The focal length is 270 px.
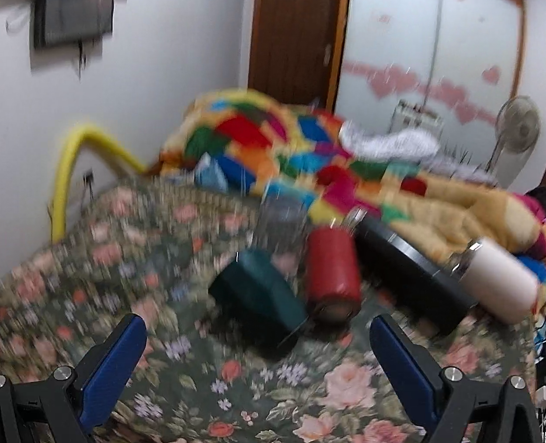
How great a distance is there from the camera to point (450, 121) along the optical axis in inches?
68.14

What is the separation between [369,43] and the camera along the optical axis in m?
1.66

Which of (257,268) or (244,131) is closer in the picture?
(257,268)

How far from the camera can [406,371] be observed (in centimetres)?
7.5

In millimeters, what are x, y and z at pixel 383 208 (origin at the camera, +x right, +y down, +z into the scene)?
(291, -37, 666)

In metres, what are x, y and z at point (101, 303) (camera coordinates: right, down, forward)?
(-0.242, 0.112, 0.310)

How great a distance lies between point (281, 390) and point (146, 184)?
0.63 metres

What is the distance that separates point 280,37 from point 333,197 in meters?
2.49

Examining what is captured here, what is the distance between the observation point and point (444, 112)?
1715 mm

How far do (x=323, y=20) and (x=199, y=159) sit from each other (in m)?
2.38

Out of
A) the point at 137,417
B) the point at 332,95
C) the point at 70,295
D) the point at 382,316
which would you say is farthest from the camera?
the point at 332,95

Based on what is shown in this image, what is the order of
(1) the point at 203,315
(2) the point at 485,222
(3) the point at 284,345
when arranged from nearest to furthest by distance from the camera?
(3) the point at 284,345 < (1) the point at 203,315 < (2) the point at 485,222

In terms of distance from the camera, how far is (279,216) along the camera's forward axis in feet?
1.02

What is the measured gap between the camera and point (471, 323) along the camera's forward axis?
0.28 metres

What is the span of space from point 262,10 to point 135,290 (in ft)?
9.68

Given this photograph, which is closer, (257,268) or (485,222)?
(257,268)

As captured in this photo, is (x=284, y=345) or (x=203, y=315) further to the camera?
(x=203, y=315)

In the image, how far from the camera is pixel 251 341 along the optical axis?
0.26 metres

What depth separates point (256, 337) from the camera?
10.37 inches

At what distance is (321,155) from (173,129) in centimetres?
135.6

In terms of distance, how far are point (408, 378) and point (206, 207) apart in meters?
0.56

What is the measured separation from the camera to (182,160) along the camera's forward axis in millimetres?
789

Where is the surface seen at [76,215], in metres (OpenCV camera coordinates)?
(-0.983, -0.048, 1.091)
